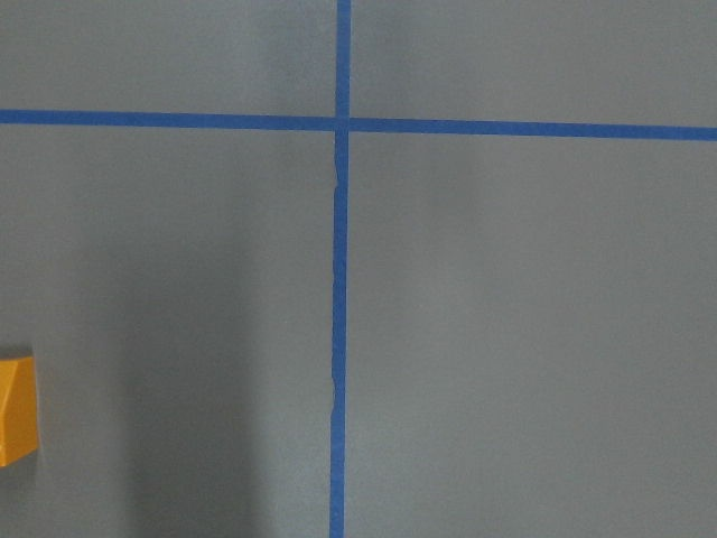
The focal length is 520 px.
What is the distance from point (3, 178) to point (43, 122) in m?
0.047

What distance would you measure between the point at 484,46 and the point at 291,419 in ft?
0.996

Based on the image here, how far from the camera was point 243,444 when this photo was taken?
14.25 inches

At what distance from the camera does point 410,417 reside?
0.370 m

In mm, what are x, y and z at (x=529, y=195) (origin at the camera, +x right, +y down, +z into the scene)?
(124, -53, 380)

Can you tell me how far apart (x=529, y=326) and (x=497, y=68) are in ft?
0.624

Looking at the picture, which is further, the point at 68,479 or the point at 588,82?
the point at 588,82

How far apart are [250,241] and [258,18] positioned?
0.524 feet

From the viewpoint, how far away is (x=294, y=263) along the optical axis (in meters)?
0.367

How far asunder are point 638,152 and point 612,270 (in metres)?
0.090

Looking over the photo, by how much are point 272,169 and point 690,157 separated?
0.312 m

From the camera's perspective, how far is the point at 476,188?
1.237 feet

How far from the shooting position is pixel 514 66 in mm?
381

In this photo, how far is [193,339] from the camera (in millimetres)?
362

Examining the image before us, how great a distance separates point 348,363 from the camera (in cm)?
36.8

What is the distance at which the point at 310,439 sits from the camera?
1.198 ft

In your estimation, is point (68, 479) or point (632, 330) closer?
point (68, 479)

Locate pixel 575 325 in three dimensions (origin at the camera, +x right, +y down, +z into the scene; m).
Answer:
(0.158, 0.043, 0.379)

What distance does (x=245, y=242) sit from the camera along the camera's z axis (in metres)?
0.366

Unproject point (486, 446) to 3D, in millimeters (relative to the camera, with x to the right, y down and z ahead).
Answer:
(91, 129, 373)
